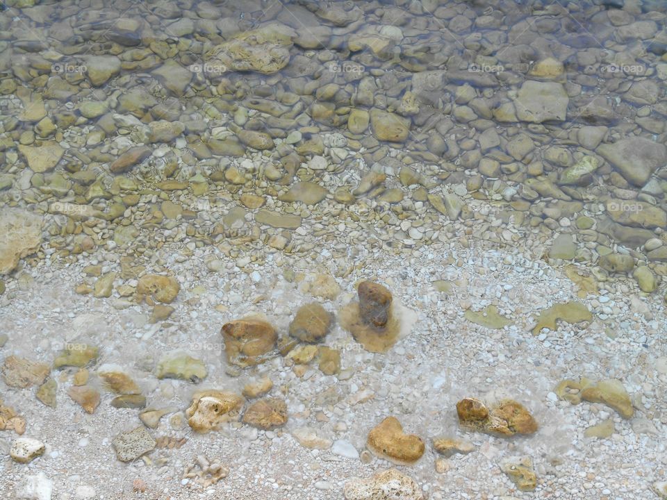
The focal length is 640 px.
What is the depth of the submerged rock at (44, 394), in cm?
431.6
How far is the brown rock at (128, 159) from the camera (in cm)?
536.3
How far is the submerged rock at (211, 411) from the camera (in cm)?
414.5
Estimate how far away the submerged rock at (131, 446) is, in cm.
404.3
